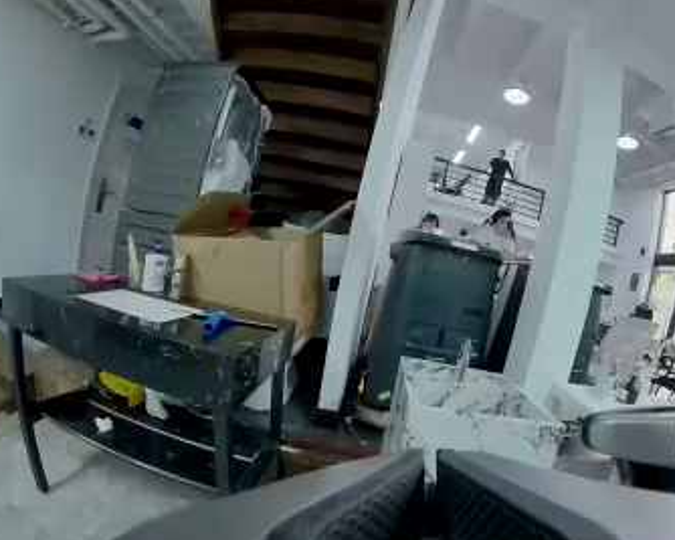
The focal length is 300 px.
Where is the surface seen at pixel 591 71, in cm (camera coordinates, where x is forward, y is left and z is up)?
(95.9, -106.7, 96.0)

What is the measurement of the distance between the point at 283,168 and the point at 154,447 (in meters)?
2.656

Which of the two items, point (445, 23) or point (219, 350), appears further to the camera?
point (445, 23)

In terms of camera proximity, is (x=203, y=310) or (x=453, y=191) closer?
(x=203, y=310)

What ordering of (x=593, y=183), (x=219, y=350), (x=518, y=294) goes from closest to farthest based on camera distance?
(x=219, y=350), (x=593, y=183), (x=518, y=294)

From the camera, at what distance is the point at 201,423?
116.3 centimetres

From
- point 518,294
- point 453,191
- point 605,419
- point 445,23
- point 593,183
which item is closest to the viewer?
point 605,419

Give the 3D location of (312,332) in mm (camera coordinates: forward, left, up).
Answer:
(1595, 137, -322)

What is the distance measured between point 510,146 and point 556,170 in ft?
20.096

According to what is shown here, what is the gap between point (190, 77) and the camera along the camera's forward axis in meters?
1.532

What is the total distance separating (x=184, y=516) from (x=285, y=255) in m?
1.102

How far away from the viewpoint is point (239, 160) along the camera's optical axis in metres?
1.762

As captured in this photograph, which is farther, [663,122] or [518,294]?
[663,122]

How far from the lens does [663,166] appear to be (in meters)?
4.298

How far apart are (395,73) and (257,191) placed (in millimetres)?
2372

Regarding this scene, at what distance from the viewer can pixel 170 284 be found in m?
1.276

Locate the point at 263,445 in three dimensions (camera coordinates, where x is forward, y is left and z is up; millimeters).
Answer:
(1097, 314, -666)

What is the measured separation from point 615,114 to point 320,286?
5.461ft

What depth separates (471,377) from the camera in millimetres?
1008

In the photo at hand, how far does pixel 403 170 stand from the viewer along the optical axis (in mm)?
2428

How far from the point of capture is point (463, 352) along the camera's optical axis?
3.276 feet

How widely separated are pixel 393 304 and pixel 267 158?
2.307 meters

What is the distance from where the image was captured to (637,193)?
5.276 metres
